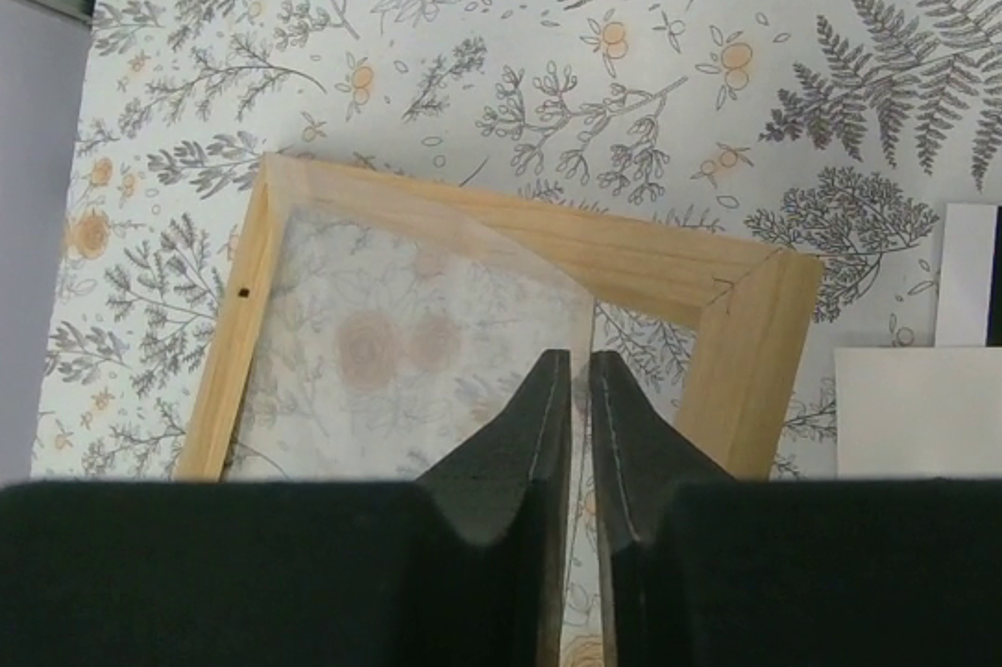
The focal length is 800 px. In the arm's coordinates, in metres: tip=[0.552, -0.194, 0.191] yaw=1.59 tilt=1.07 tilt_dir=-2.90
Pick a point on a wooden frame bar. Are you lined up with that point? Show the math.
Wooden frame bar: at (721, 285)
Going straight down, the gripper lands at: (757, 371)
Offset right in the image ≈ 0.018 m (measured parallel to the ground, though from here the point appears left of the landing spot)
Offset up in the image ≈ 0.017 m
Image right, in the arm's axes = (cos(yaw), sin(yaw)) = (cos(1.59), sin(1.59)) = (-0.019, 1.000)
Image up, in the arm's axes = (-sin(yaw), cos(yaw)) = (-1.000, -0.019)
Move = offset right · image right + offset up · image up = 0.018 · (-0.019, 1.000) + 0.017 · (-1.000, -0.019) = (-0.017, 0.018) m
Target = tip + move = (0.552, -0.194) + (-0.017, 0.018) = (0.535, -0.176) m
Distance to move = √((-0.017)² + 0.018²) = 0.025 m
Lined up (within 0.02 m)? 0.025 ≥ 0.02, so no
